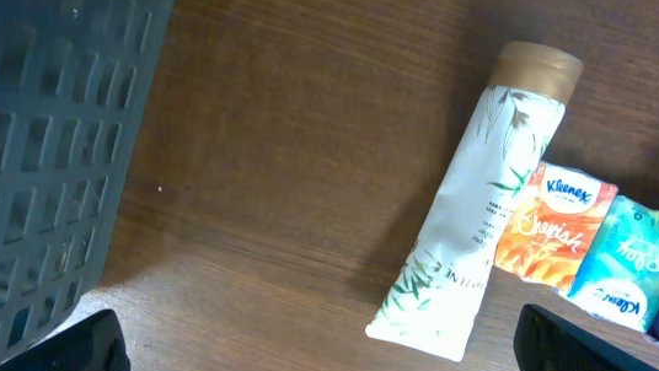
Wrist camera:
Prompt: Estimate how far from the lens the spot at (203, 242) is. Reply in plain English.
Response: It's 0.304 m away.

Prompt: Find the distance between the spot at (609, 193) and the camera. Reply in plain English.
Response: 0.253 m.

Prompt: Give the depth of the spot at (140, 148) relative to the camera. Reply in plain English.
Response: The spot at (140, 148) sits about 0.303 m away.

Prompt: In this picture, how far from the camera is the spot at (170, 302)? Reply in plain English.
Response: 0.309 m, roughly.

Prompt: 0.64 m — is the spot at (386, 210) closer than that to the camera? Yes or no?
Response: Yes.

